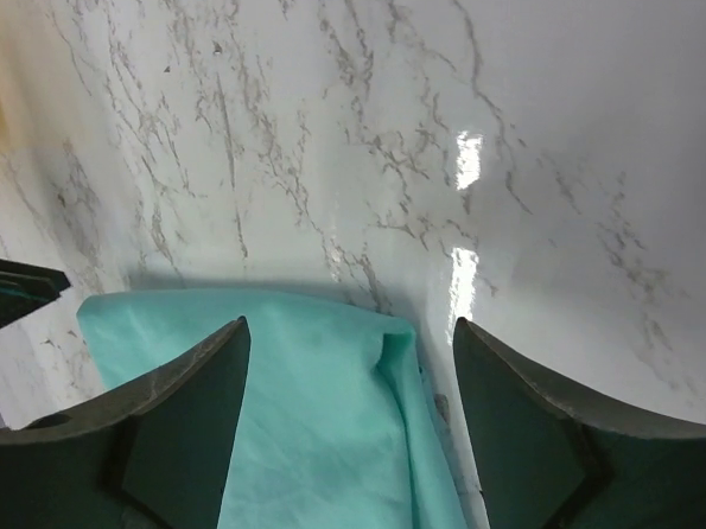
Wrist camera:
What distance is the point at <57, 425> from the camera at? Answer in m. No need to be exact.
0.07 m
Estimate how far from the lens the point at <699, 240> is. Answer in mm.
126 mm
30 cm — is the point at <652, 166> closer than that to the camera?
Yes
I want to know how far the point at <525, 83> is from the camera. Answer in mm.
137 mm
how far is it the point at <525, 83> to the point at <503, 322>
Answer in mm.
81 mm
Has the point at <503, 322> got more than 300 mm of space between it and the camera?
No
